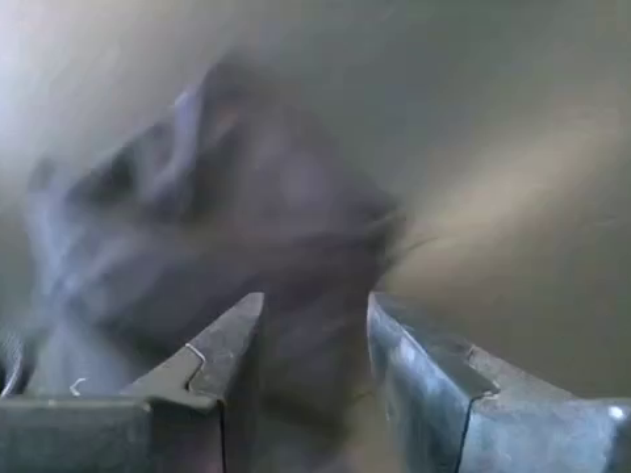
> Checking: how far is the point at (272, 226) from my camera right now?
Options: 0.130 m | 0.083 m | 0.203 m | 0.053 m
0.203 m
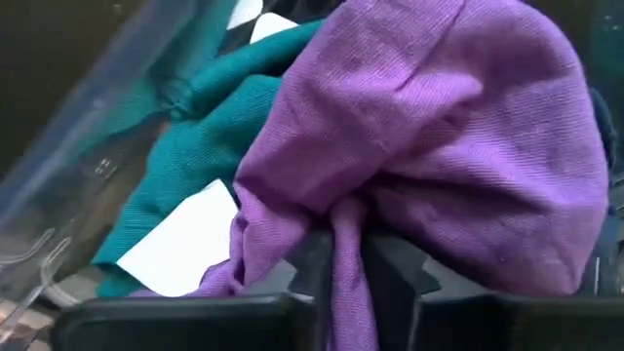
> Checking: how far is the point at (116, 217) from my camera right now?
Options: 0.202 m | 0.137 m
0.137 m
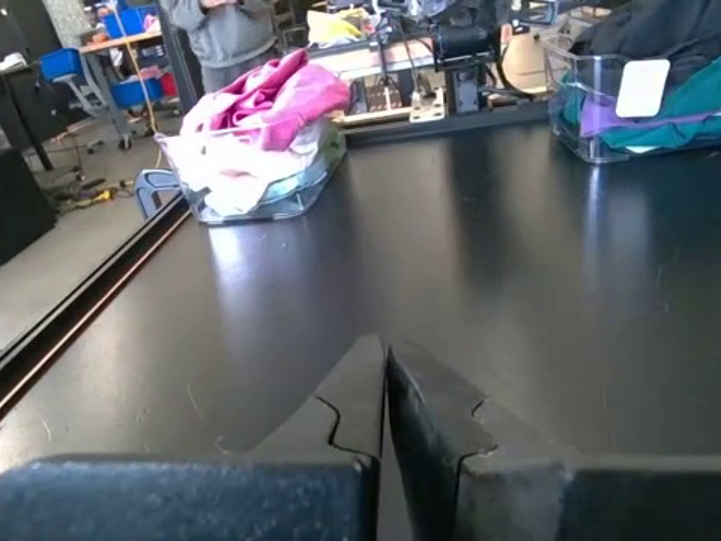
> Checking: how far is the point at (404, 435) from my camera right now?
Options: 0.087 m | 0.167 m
0.087 m
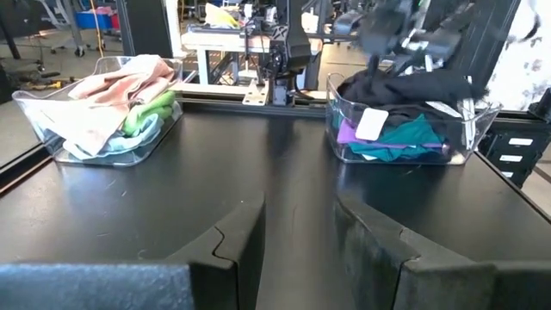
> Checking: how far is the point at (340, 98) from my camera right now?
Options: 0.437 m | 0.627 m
0.437 m
